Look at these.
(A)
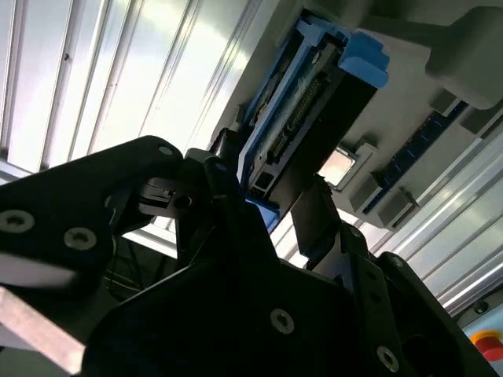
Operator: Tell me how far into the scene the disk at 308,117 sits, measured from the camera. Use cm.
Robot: 12.0
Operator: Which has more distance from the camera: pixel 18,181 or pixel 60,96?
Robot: pixel 60,96
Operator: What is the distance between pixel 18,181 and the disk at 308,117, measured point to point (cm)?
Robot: 9.3
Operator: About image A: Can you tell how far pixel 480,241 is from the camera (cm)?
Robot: 34.5
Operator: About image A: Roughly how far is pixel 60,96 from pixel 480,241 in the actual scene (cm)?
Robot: 45.8
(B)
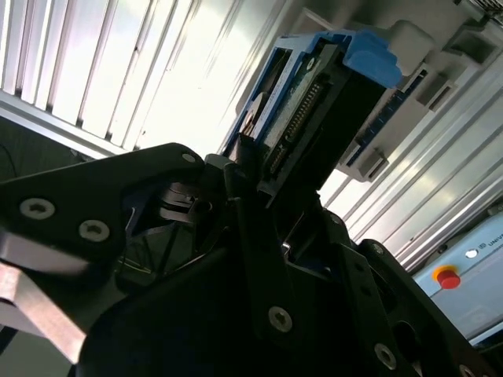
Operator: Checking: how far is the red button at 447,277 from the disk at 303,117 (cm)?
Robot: 47.0
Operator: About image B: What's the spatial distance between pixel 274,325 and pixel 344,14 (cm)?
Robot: 35.4
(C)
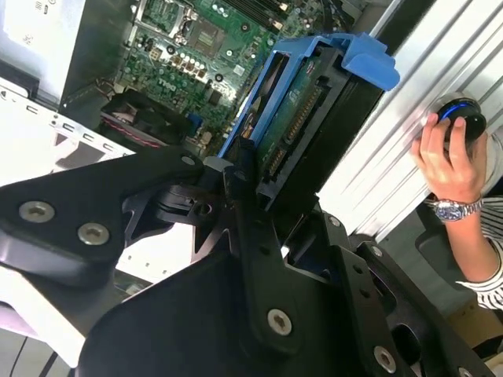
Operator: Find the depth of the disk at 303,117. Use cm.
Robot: 11.5
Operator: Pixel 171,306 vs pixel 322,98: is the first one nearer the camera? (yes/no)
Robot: yes
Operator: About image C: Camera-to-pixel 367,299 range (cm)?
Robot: 8.1
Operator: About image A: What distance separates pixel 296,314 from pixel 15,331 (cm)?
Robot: 5.6
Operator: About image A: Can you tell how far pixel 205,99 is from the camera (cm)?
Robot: 27.5
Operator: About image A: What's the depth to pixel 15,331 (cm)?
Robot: 6.1
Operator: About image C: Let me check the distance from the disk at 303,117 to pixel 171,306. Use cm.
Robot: 7.9
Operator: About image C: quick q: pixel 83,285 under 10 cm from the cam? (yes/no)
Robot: yes
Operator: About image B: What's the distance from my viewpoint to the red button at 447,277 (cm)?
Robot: 45.9
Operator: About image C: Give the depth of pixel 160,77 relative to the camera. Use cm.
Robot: 44.5
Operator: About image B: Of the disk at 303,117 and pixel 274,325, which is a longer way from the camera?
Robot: disk at 303,117
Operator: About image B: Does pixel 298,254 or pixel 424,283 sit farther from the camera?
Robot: pixel 424,283
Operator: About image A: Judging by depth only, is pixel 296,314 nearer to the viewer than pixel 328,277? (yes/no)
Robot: yes
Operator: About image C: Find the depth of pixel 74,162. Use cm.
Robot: 40.0
